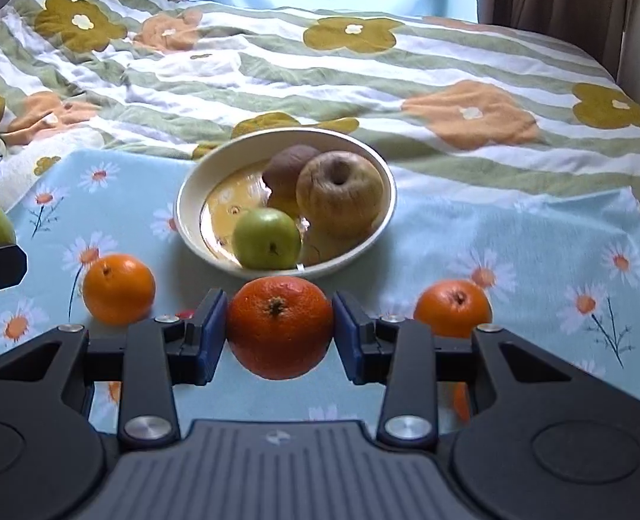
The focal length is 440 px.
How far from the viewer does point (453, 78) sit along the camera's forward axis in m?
0.946

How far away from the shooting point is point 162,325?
100 millimetres

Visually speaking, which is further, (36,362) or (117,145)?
(117,145)

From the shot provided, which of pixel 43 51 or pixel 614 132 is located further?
pixel 43 51

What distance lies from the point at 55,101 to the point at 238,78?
1.664 feet

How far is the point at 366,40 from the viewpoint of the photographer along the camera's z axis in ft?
3.502

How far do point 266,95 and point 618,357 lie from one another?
877 millimetres

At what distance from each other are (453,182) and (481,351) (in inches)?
26.71

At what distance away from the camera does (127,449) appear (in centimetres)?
5.7

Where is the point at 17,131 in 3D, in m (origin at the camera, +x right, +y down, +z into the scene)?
(-0.756, -0.301, 0.886)

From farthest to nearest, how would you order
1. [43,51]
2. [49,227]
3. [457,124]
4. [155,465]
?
[43,51] > [457,124] > [49,227] > [155,465]

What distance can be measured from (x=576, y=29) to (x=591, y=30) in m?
0.056

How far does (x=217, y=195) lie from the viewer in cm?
43.3

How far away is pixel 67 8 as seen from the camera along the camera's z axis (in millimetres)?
1088

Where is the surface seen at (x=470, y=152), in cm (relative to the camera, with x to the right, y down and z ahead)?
(28.0, -19.0, 76.6)

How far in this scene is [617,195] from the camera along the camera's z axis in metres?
0.409

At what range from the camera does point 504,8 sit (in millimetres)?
1264
